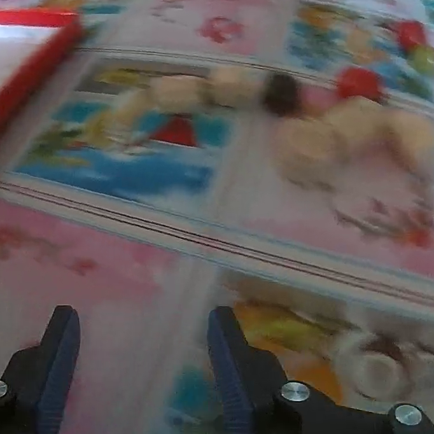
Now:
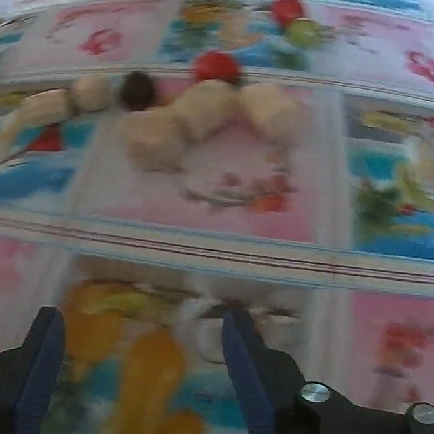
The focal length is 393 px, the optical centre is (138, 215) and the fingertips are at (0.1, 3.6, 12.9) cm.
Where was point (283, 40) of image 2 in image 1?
[407, 64]
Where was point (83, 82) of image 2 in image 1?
[221, 73]
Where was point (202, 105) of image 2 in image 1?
[358, 125]
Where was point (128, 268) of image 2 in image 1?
[284, 292]
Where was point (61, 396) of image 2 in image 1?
[213, 432]
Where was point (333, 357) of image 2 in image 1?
out of view
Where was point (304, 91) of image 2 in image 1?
out of view
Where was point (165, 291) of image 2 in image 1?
[322, 321]
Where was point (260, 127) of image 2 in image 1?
[408, 156]
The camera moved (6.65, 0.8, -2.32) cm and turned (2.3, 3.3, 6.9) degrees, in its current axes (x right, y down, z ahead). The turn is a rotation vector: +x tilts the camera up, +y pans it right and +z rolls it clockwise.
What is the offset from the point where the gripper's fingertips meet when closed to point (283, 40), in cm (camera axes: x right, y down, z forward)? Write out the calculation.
In image 1: (407, 64)
Lens distortion: too large to triangulate
Depth by eye ≈ 28.6 cm
Right of the camera ≈ 12.0 cm
Down from the camera ≈ -14.5 cm
From the fingertips = (right, down, depth) - fingertips = (12.0, -14.5, 28.6) - (0.1, 3.6, 12.9) = (11.9, -18.1, 15.7) cm
Between the fingers? no
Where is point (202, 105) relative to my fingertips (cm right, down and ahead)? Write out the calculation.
In image 1: (358, 125)
Lens distortion: too large to triangulate
Depth by eye ≈ 21.9 cm
Right of the camera ≈ 3.7 cm
Down from the camera ≈ -6.3 cm
From the fingertips = (right, down, depth) - fingertips = (3.7, -6.3, 21.9) - (0.1, 3.6, 12.9) = (3.6, -9.9, 9.0) cm
Between the fingers? no
